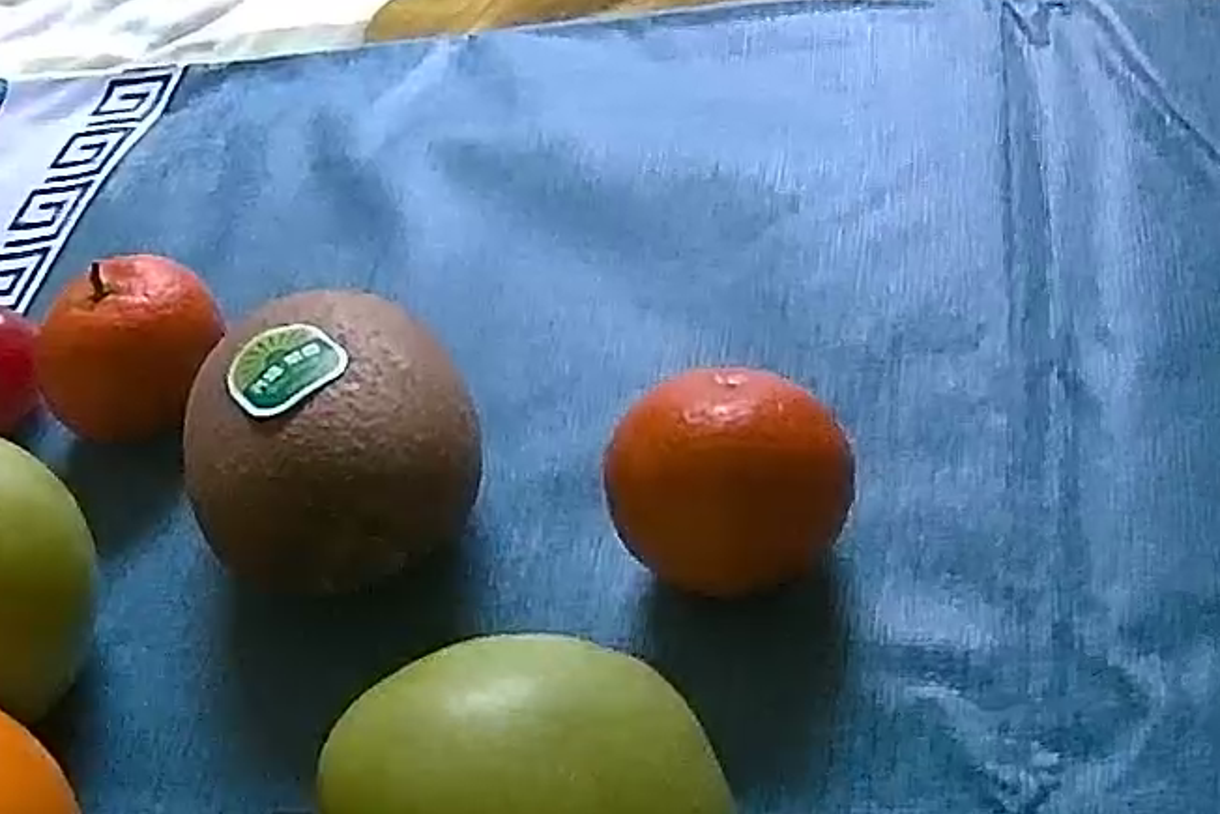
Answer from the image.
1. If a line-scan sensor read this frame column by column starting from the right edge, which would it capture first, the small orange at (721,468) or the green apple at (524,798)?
the small orange
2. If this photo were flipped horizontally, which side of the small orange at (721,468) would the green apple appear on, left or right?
right
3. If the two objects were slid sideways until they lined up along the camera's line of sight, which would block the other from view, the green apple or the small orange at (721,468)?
the green apple
